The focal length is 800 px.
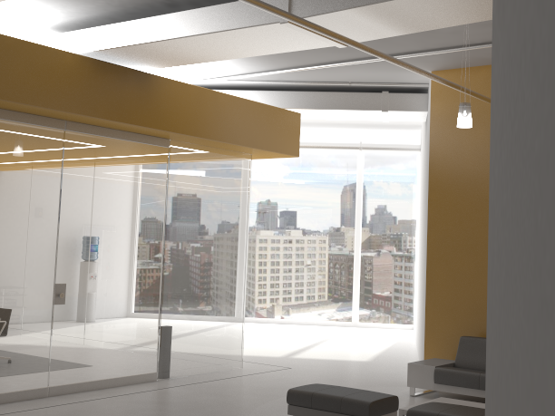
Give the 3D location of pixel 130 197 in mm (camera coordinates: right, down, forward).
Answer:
(-1921, -147, 10671)

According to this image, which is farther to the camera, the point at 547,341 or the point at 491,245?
the point at 491,245

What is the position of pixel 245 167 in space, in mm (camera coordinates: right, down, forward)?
(-491, -632, 12435)

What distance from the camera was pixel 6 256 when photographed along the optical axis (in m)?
9.28

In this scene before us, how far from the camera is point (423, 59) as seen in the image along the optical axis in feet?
35.8

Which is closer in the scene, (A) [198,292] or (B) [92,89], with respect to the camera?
(B) [92,89]

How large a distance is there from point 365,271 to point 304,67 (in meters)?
8.88

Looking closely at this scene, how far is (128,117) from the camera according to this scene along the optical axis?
32.7 feet

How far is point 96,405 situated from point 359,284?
1109 cm

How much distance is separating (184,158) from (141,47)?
2549 millimetres

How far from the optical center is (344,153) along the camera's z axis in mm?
19838

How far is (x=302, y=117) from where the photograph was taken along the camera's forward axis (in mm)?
13835

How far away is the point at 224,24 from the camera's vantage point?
26.9ft

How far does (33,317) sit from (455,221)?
5680 mm

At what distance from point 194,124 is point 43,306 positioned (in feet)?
9.98

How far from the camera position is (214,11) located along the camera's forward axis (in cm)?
830

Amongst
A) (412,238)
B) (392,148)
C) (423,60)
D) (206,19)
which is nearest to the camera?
(206,19)

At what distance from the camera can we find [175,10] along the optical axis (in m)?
9.20

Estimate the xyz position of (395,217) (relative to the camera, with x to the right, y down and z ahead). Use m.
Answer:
(2.90, 0.22, 19.55)

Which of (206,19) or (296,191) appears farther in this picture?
(296,191)

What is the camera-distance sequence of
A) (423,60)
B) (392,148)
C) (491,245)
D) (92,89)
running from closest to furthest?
1. (491,245)
2. (92,89)
3. (423,60)
4. (392,148)

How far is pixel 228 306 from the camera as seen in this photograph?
39.8 feet

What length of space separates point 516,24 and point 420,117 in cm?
1067
